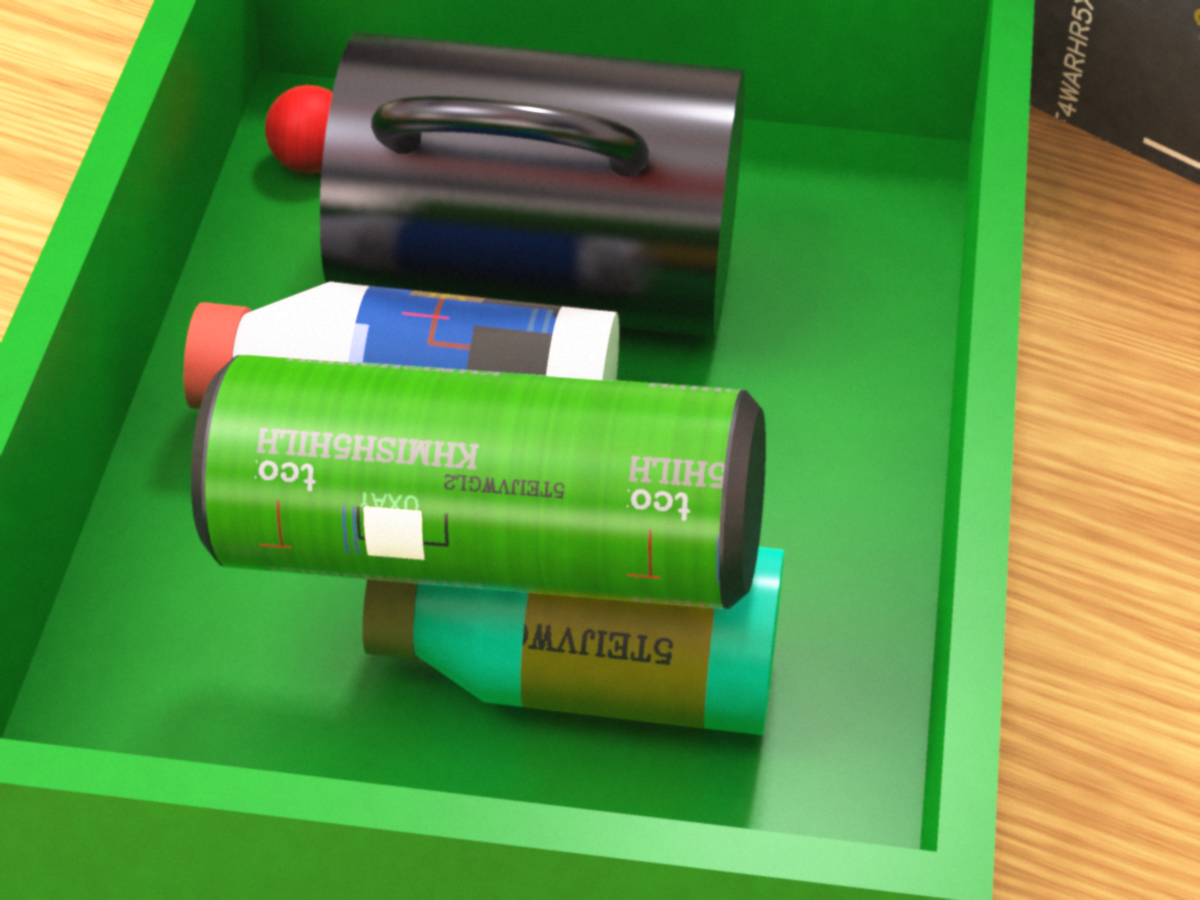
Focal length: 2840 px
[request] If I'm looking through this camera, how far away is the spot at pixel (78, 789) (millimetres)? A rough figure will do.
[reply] 624 mm.
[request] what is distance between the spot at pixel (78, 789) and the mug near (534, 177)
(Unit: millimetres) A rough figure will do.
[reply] 250 mm.
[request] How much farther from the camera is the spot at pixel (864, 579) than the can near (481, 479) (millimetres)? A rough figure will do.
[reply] 108 mm.
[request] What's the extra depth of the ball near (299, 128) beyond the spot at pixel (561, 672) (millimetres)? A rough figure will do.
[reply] 173 mm.
